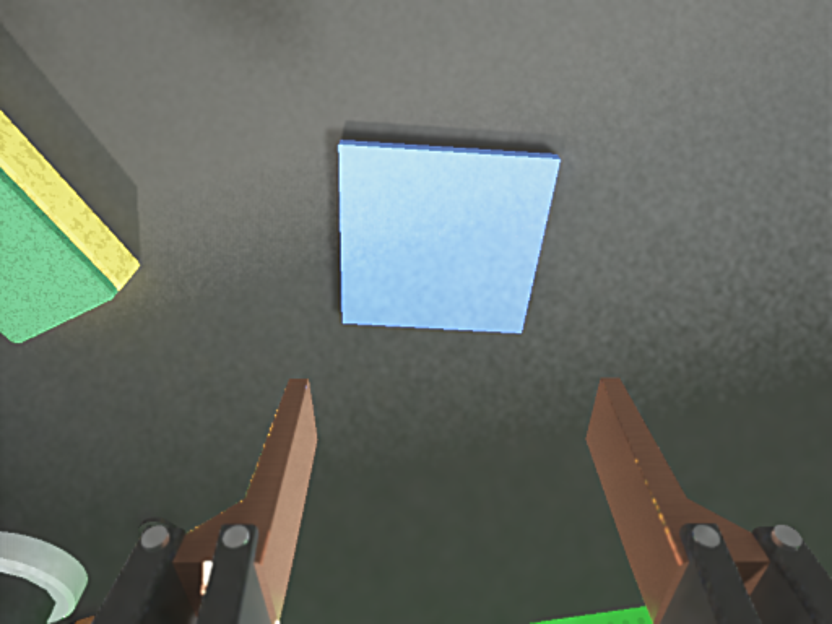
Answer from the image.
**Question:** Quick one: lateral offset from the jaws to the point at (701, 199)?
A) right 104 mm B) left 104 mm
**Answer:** A)

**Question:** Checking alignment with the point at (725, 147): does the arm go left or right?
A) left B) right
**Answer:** B)

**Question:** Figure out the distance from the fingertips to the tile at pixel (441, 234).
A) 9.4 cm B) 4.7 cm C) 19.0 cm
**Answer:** A)

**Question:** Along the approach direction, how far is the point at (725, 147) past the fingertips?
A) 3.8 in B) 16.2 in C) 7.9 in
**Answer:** A)

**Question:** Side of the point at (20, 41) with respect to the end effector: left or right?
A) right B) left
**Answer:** B)

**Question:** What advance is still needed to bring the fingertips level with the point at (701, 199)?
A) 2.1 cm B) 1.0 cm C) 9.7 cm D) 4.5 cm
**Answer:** C)

